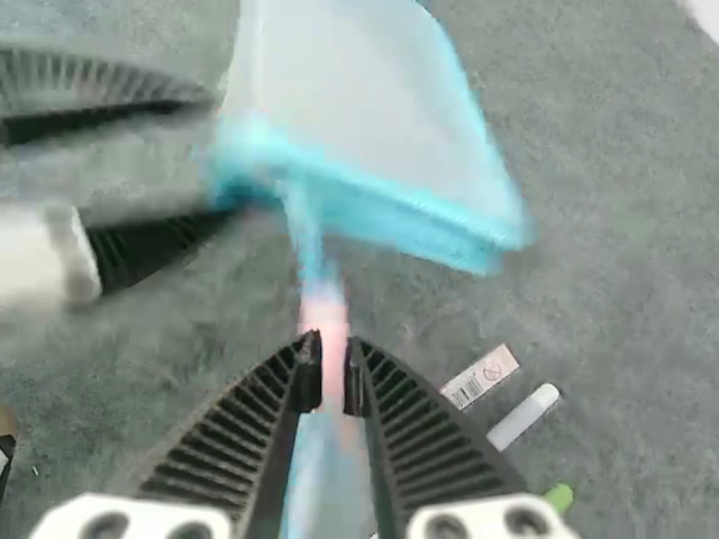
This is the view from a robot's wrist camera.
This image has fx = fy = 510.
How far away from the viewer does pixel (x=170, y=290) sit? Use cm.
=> 28 cm
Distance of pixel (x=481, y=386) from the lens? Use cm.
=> 28 cm
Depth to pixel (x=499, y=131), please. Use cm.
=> 33 cm
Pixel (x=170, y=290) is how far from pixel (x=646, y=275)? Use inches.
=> 11 in
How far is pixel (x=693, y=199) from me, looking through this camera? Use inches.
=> 13 in
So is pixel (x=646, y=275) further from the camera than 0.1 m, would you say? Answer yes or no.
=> yes
